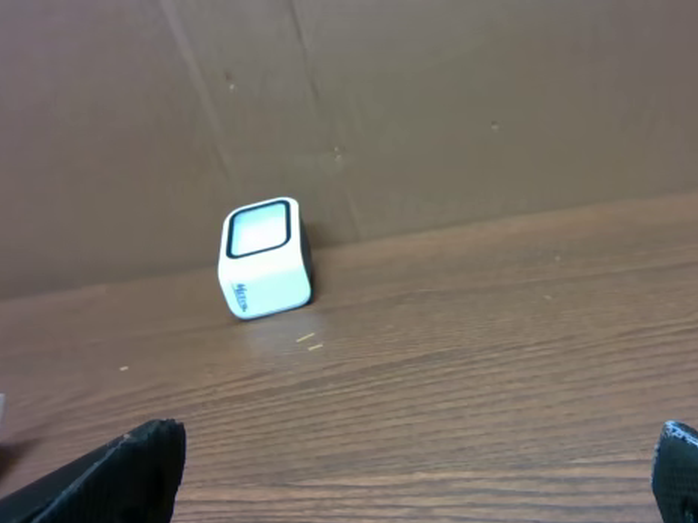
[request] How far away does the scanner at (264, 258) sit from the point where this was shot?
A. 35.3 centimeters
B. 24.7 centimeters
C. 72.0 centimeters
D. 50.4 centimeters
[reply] D. 50.4 centimeters
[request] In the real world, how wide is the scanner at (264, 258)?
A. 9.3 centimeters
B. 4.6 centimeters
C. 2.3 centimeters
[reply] A. 9.3 centimeters
